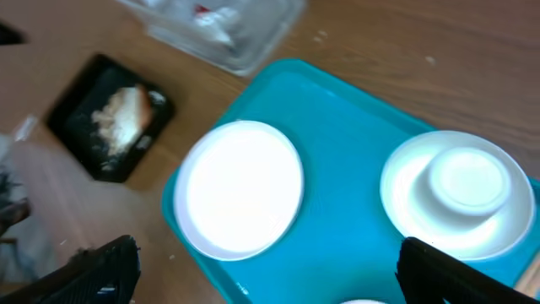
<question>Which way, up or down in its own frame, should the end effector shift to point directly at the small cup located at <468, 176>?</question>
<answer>The gripper should go down.</answer>
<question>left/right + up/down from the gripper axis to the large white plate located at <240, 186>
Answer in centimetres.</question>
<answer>Go 3.8 cm left and 12.8 cm down.</answer>
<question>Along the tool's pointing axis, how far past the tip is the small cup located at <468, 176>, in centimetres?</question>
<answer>Looks like 11.4 cm.</answer>
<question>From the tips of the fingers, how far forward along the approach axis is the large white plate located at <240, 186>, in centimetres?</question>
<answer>24.9 cm forward.</answer>
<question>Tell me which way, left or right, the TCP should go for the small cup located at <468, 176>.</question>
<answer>It's right for the small cup located at <468, 176>.</answer>
